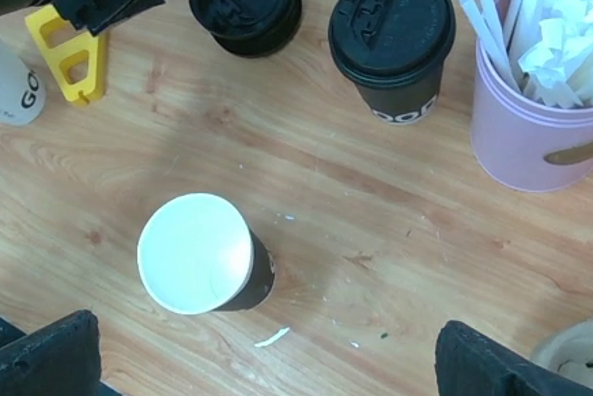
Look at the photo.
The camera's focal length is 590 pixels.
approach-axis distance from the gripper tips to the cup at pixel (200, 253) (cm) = 19
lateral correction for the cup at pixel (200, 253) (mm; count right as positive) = -59
